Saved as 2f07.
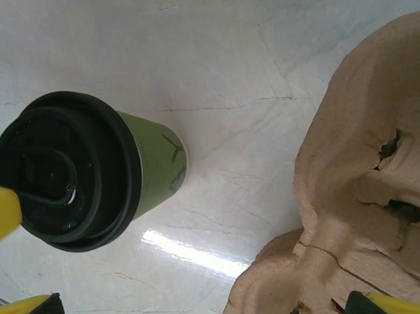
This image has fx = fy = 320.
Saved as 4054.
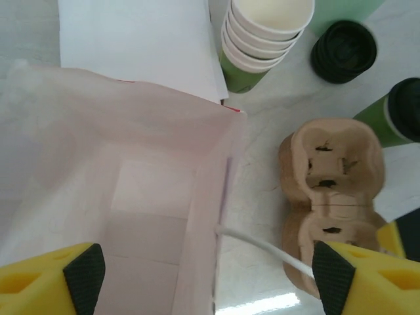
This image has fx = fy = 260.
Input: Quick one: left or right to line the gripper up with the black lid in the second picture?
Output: right
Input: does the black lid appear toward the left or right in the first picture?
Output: left
